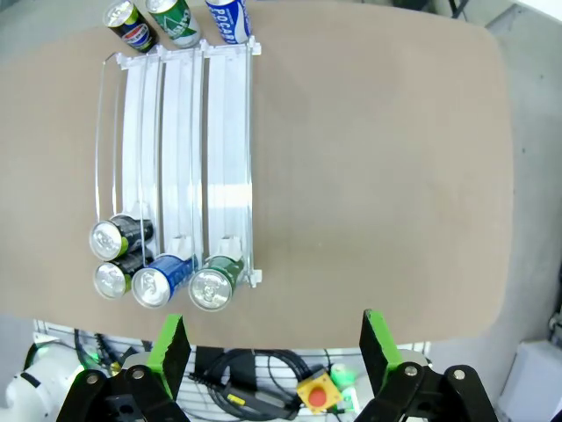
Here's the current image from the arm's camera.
- nearest to cam (the spot at (350, 357)|the spot at (147, 232)): spot at (147, 232)
- line length the spot at (350, 357) to the spot at (167, 47) (mm): 725
- measured distance the spot at (550, 236) to the spot at (147, 232) (mm): 1962
